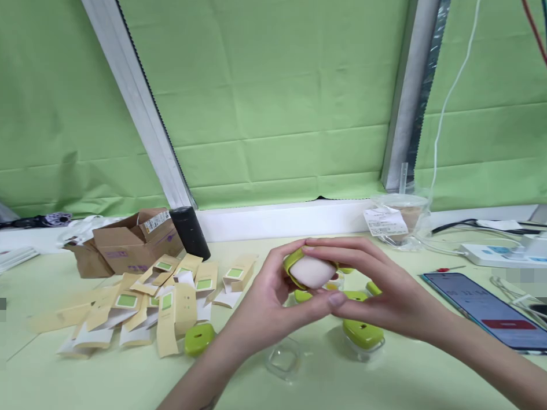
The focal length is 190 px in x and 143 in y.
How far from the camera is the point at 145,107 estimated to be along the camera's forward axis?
1.628ft

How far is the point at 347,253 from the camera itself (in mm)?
158

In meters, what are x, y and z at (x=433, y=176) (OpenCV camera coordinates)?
(0.456, -0.109, 0.588)

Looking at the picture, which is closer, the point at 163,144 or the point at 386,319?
the point at 386,319

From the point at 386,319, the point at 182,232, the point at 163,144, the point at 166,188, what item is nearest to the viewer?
the point at 386,319

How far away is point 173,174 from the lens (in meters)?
0.596

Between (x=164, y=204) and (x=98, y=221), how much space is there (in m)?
0.224

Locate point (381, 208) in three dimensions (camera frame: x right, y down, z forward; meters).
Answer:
(0.270, 0.011, 0.506)

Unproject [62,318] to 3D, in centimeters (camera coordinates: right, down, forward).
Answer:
(-44.2, 31.5, 34.3)

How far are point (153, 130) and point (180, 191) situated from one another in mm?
264

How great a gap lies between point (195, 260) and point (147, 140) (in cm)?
50.7

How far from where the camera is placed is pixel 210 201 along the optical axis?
70.2 centimetres

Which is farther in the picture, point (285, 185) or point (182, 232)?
point (285, 185)

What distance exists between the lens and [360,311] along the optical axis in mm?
162

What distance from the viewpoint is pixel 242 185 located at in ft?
2.208

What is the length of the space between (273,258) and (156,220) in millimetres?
460

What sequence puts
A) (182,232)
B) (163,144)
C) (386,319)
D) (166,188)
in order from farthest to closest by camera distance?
(166,188) > (163,144) > (182,232) > (386,319)

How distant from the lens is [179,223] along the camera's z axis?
0.477m

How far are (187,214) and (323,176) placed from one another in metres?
0.487

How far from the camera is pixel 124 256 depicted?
475 mm

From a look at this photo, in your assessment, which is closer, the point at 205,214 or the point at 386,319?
the point at 386,319

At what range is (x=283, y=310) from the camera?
153 millimetres

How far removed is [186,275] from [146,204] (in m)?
0.501
